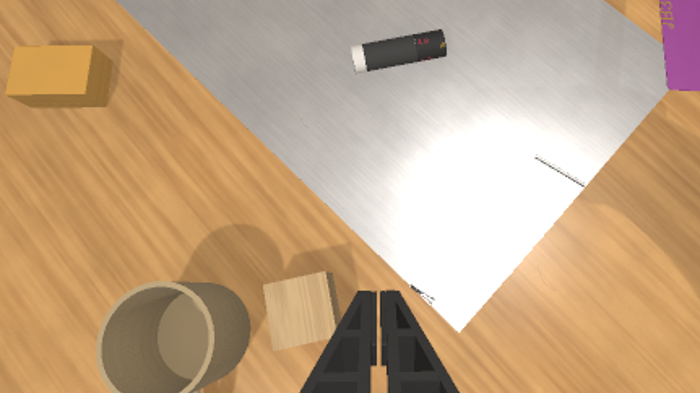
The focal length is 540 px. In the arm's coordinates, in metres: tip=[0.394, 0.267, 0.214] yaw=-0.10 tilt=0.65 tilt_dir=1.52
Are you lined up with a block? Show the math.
Block: at (302, 309)
Spot straight below the gripper: (389, 293)
Offset right in the image ≈ -0.053 m
Offset up in the image ≈ -0.009 m
Image right, in the arm's axes = (cos(yaw), sin(yaw)) = (cos(-0.10), sin(-0.10)) = (0.995, -0.100)
Image up, in the arm's axes = (-sin(yaw), cos(yaw)) = (0.100, 0.995)
Move = offset right * image right + offset up * image up = -0.053 * (0.995, -0.100) + (-0.009) * (0.100, 0.995) = (-0.054, -0.004) m
New position = tip + move = (0.394, 0.267) + (-0.054, -0.004) = (0.340, 0.263) m
Distance to move = sqrt((-0.054)^2 + (-0.004)^2) = 0.054 m
Lined up (within 0.02 m)? 0.054 >= 0.02, so no
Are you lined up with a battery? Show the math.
Battery: at (398, 51)
Spot straight below the gripper: (389, 293)
Offset right in the image ≈ 0.008 m
Offset up in the image ≈ 0.172 m
Image right, in the arm's axes = (cos(yaw), sin(yaw)) = (cos(-0.10), sin(-0.10)) = (0.995, -0.100)
Image up, in the arm's axes = (-sin(yaw), cos(yaw)) = (0.100, 0.995)
Move = offset right * image right + offset up * image up = 0.008 * (0.995, -0.100) + 0.172 * (0.100, 0.995) = (0.025, 0.170) m
New position = tip + move = (0.394, 0.267) + (0.025, 0.170) = (0.419, 0.437) m
Distance to move = sqrt(0.025^2 + 0.170^2) = 0.172 m
Lined up (within 0.02 m)? 0.172 >= 0.02, so no
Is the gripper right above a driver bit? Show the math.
Driver bit: at (559, 171)
Spot straight below the gripper: (389, 293)
Offset right in the image ≈ 0.122 m
Offset up in the image ≈ 0.084 m
Image right, in the arm's axes = (cos(yaw), sin(yaw)) = (cos(-0.10), sin(-0.10)) = (0.995, -0.100)
Image up, in the arm's axes = (-sin(yaw), cos(yaw)) = (0.100, 0.995)
Move = offset right * image right + offset up * image up = 0.122 * (0.995, -0.100) + 0.084 * (0.100, 0.995) = (0.130, 0.071) m
New position = tip + move = (0.394, 0.267) + (0.130, 0.071) = (0.524, 0.338) m
Distance to move = sqrt(0.130^2 + 0.071^2) = 0.148 m
Lined up (within 0.02 m)? 0.148 >= 0.02, so no
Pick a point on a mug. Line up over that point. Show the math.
Mug: at (171, 346)
Spot straight below the gripper: (389, 293)
Offset right in the image ≈ -0.148 m
Offset up in the image ≈ -0.034 m
Image right, in the arm's axes = (cos(yaw), sin(yaw)) = (cos(-0.10), sin(-0.10)) = (0.995, -0.100)
Image up, in the arm's axes = (-sin(yaw), cos(yaw)) = (0.100, 0.995)
Move = offset right * image right + offset up * image up = -0.148 * (0.995, -0.100) + (-0.034) * (0.100, 0.995) = (-0.151, -0.019) m
New position = tip + move = (0.394, 0.267) + (-0.151, -0.019) = (0.243, 0.248) m
Distance to move = sqrt((-0.151)^2 + (-0.019)^2) = 0.152 m
Lined up already (within 0.02 m)? 0.152 >= 0.02, so no
